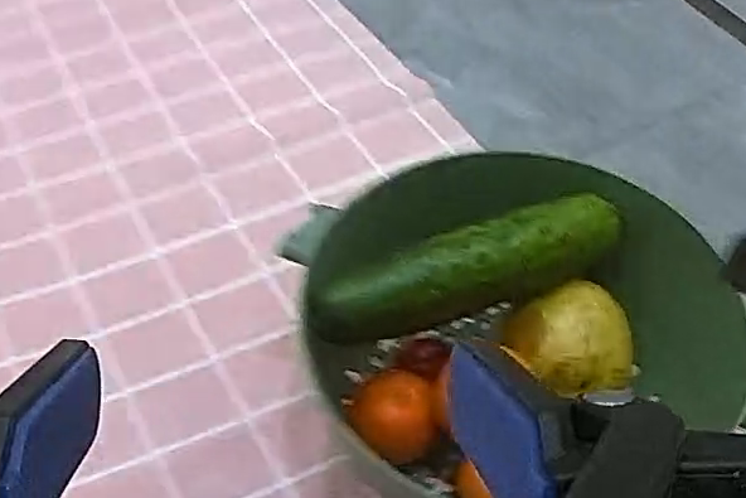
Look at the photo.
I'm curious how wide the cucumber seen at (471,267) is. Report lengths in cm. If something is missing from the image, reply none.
3.8
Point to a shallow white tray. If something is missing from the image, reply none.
none
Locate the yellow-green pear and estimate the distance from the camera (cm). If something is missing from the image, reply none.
(572,334), 39.2 centimetres
